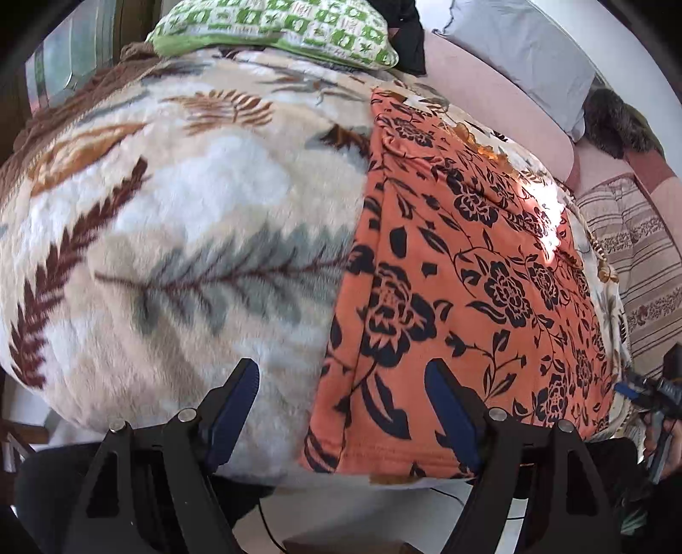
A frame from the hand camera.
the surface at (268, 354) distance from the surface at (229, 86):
365 millimeters.
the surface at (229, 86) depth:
257 millimeters.
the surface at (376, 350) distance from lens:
149 millimeters.
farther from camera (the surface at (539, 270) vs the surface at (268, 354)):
The surface at (539, 270).
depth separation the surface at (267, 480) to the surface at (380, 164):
104 millimeters.
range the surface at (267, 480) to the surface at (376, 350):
105 millimeters.
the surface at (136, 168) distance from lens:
149 millimeters.
